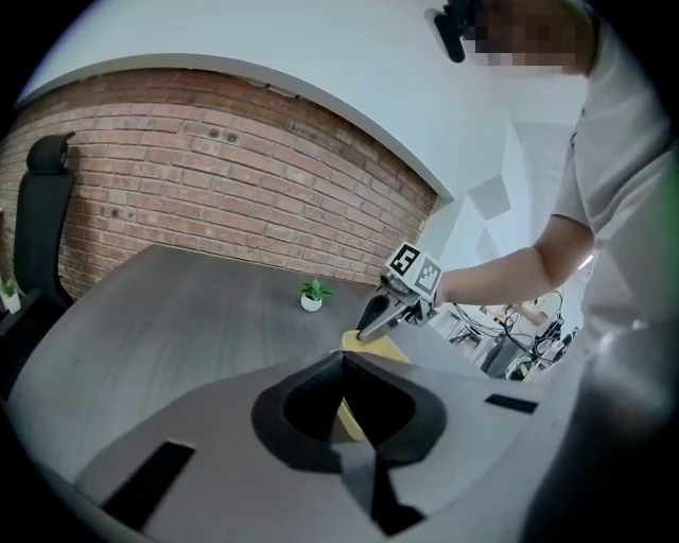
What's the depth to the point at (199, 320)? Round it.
The depth is 27 centimetres.
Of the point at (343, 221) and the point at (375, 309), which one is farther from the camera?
The point at (343, 221) is more distant.
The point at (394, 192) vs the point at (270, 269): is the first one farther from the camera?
yes
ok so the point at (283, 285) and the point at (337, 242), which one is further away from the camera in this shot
Looks like the point at (337, 242).
